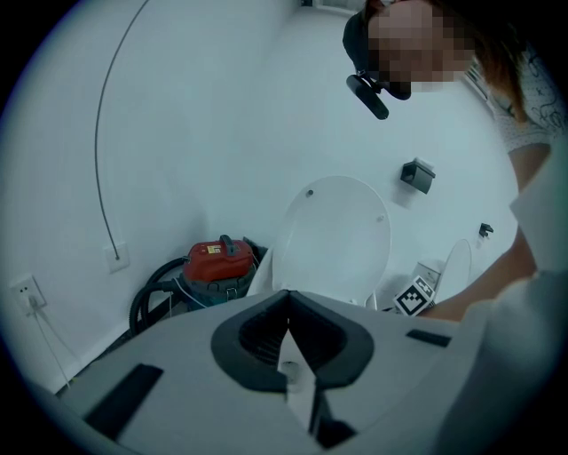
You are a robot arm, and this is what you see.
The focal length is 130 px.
The surface at column 271, row 153 lies at roughly 708 mm from the camera.
The surface at column 321, row 106 is at a depth of 605 mm.
The photo places the surface at column 399, row 139 at a depth of 569 mm.
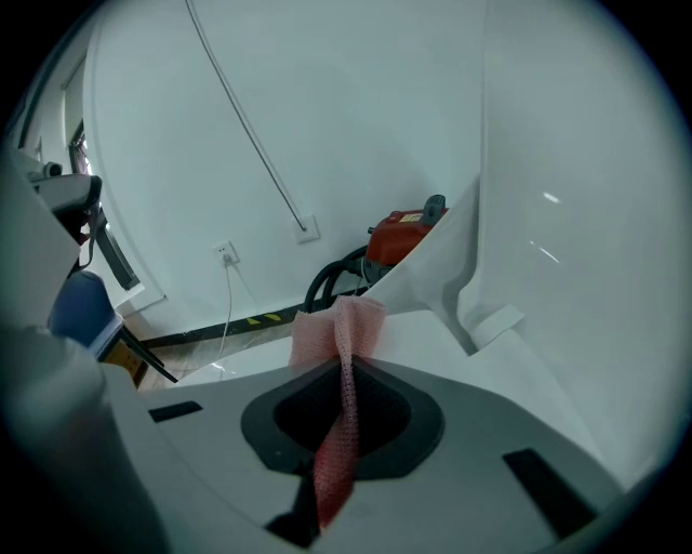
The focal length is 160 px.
The surface at column 247, row 253 lies at roughly 579 mm from the camera.
The surface at column 450, row 161 is at a depth of 499 mm.
The photo places the surface at column 226, row 355 at a depth of 648 mm.
